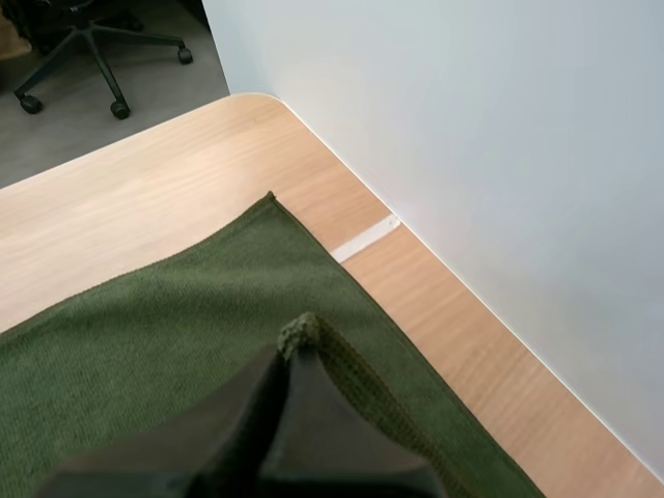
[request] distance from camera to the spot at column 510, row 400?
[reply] 9.2 in
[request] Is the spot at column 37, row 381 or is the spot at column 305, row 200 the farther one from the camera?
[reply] the spot at column 305, row 200
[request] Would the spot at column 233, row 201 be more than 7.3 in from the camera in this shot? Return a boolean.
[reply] true
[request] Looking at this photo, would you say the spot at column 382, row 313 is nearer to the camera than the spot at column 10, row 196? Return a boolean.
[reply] true
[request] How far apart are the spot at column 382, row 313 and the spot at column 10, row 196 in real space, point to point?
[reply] 12.7 in
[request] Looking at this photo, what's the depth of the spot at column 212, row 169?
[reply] 13.5 in
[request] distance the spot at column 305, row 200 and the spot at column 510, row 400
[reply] 7.9 in
